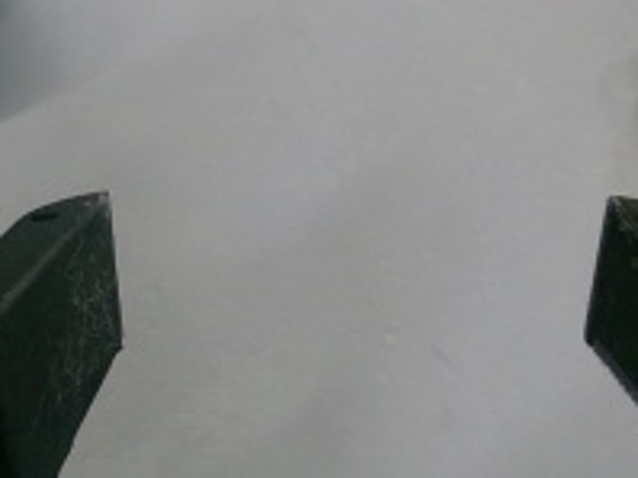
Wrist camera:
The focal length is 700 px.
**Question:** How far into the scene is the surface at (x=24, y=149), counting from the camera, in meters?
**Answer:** approximately 0.188 m

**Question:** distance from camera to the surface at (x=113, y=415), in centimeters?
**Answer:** approximately 16.2 cm

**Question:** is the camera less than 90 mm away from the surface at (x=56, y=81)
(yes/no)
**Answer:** no

